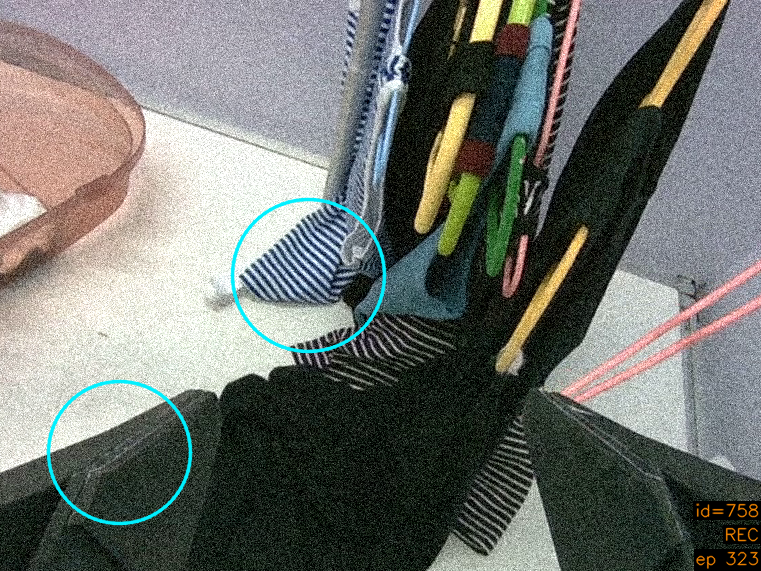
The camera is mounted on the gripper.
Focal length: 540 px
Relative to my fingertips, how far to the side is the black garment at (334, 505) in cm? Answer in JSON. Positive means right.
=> {"right_cm": -3.2}
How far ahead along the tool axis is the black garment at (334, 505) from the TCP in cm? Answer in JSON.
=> {"estimate_cm": 11.4}
